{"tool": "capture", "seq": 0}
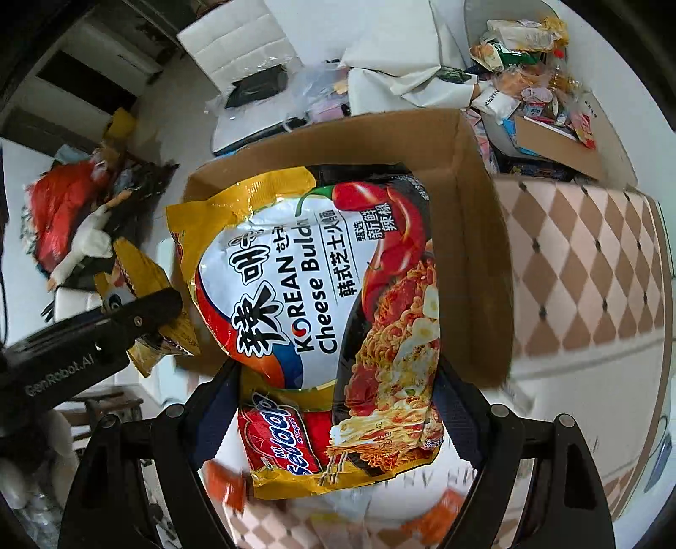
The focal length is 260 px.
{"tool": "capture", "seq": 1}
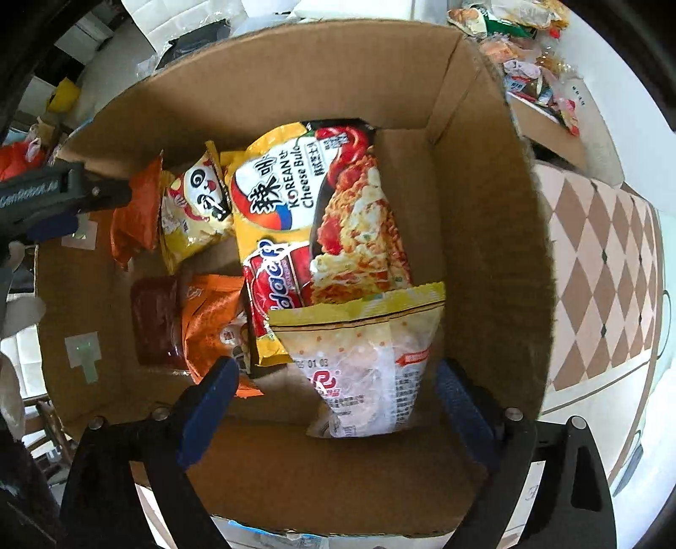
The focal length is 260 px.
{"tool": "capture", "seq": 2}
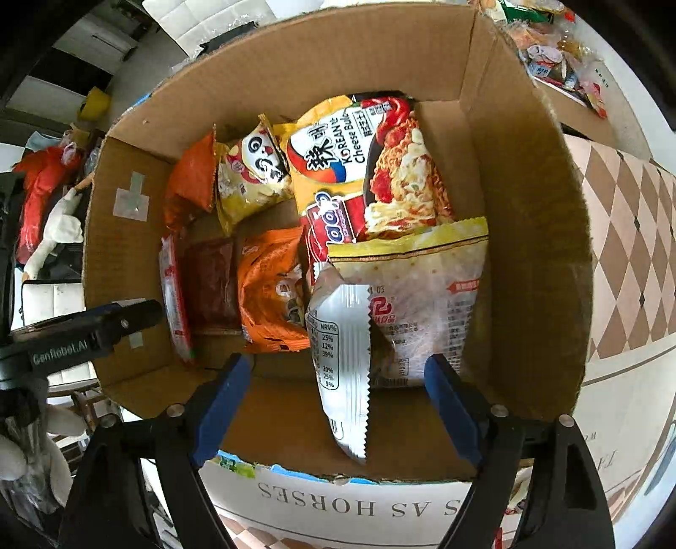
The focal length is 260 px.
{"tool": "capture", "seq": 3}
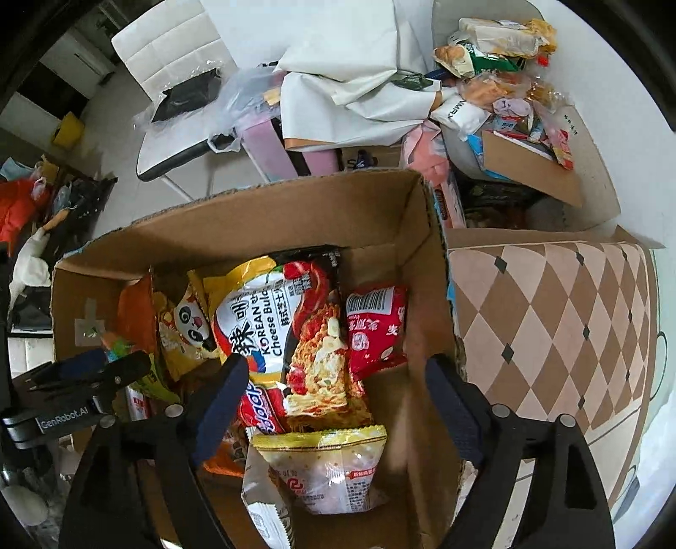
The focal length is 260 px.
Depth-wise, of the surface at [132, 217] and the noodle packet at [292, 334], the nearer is the noodle packet at [292, 334].
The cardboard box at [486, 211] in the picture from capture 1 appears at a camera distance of 0.110 m.
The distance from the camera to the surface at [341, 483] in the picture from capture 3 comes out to 0.131 m.
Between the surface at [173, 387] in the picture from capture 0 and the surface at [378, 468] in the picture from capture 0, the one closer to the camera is the surface at [378, 468] in the picture from capture 0.
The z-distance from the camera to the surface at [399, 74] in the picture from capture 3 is 0.460 m.
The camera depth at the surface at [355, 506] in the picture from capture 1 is 0.095 m.
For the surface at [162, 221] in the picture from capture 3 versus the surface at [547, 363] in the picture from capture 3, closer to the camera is the surface at [162, 221] in the picture from capture 3.
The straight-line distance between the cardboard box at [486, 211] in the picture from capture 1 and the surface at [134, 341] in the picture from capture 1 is 0.276 m.
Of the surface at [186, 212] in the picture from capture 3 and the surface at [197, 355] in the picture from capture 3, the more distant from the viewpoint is the surface at [197, 355] in the picture from capture 3.
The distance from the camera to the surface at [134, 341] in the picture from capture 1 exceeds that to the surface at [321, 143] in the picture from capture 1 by 0.034 m.
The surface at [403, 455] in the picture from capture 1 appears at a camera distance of 0.136 m.
